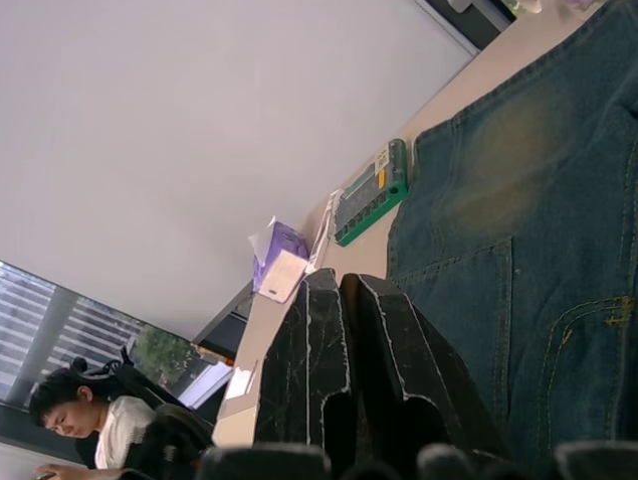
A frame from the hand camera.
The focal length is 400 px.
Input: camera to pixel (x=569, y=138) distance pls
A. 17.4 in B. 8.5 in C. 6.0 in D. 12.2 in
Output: D.
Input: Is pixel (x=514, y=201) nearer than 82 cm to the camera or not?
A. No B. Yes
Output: B.
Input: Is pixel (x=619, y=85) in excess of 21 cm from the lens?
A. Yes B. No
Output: A.
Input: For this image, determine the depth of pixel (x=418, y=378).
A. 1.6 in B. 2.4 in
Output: B.
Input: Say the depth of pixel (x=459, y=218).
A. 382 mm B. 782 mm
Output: A.
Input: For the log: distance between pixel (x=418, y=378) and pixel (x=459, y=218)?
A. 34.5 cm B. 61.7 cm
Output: A.
